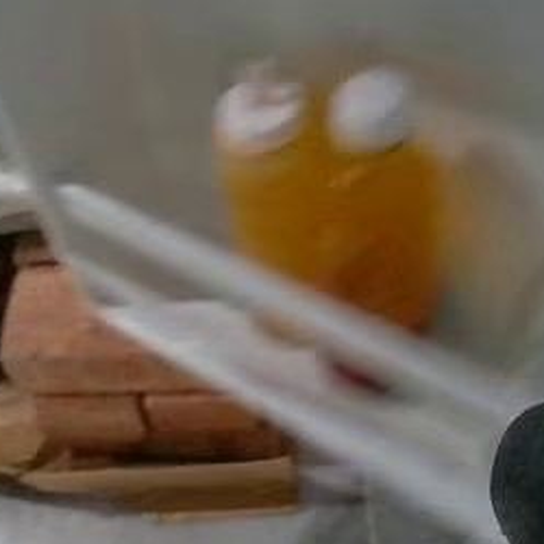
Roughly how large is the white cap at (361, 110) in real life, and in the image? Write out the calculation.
Actual size ≈ 3.8 cm
Edges: (329, 110), (416, 110)
Size in the image = 416 - 329 = 87 px
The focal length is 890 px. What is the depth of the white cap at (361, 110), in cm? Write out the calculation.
Depth = focal length · actual size / size in the image = 890 · 3.8 / 87 = 38.9 cm
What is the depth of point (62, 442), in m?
0.833
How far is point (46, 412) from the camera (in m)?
0.792
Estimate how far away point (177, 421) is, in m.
0.777
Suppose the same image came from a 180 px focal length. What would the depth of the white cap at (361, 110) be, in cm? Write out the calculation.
Depth = focal length · actual size / size in the image = 180 · 3.8 / 87 = 7.9 cm
